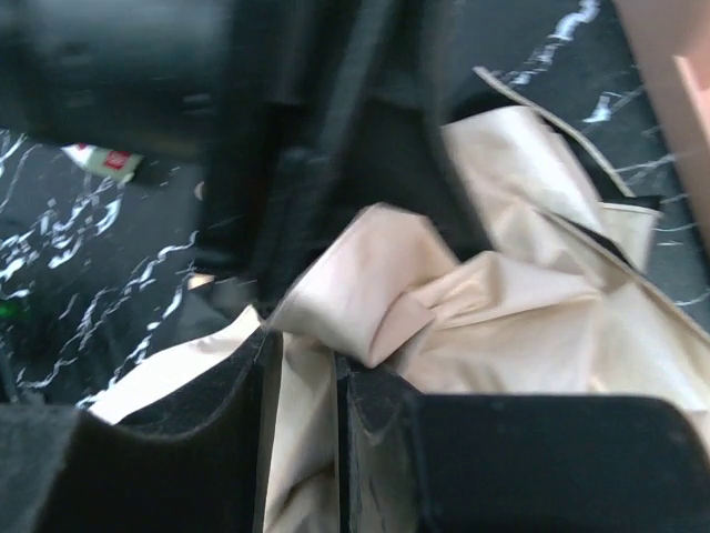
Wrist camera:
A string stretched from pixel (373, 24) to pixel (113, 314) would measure 27.5 centimetres.
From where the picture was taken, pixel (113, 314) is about 29.8 centimetres away.
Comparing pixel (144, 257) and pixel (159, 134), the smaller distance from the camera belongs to pixel (159, 134).
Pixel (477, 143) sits 18.4 centimetres from the camera.
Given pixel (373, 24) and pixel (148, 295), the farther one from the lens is pixel (148, 295).
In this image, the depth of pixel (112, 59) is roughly 8.8 centimetres.
